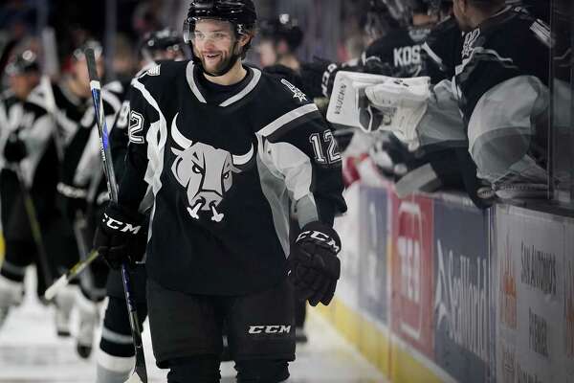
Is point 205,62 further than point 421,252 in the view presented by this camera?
No

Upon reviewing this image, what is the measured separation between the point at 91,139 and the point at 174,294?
19.2ft

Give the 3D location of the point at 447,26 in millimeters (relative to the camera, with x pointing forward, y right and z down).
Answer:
(8562, 531, -547)

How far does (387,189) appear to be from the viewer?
11.9m

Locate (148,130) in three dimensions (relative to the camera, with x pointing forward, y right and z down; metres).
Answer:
(6.95, -0.37, -0.16)

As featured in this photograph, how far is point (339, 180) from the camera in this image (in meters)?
6.84

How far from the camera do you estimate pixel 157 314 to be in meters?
6.84

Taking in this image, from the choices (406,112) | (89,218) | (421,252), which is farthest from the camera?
(89,218)

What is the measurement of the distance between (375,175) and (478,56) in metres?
4.56

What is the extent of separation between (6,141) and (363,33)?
5.05 m

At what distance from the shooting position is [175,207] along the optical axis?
270 inches

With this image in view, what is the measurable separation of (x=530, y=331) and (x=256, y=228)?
3.22ft

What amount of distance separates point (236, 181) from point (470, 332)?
6.95 feet

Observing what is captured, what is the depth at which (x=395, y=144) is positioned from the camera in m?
10.2

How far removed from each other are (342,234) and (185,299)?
799 cm

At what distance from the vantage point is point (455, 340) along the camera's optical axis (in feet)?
29.9

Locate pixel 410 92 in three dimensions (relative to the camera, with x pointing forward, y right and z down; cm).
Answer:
(855, 41, -33)

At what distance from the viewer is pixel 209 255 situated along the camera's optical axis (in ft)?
22.2

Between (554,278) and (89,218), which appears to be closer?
(554,278)

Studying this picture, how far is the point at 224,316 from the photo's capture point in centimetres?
698

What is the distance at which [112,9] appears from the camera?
28187mm

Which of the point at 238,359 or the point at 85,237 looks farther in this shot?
the point at 85,237

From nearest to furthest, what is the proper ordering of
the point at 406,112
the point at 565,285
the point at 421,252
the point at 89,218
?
the point at 565,285, the point at 406,112, the point at 421,252, the point at 89,218
